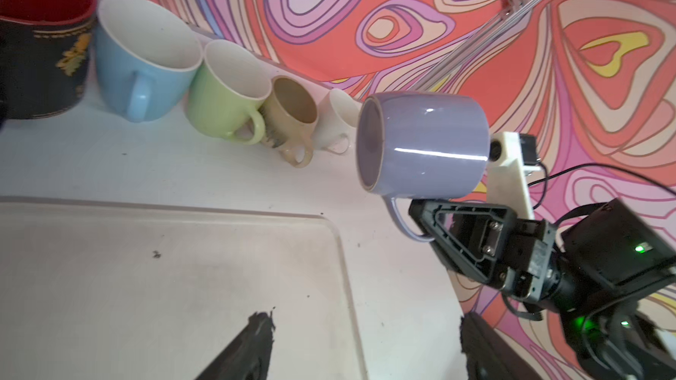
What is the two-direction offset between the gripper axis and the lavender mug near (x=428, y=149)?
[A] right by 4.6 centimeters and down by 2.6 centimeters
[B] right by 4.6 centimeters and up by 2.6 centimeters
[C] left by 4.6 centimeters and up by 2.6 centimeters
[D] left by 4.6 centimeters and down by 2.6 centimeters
B
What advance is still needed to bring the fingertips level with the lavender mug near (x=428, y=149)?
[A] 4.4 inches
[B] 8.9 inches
A
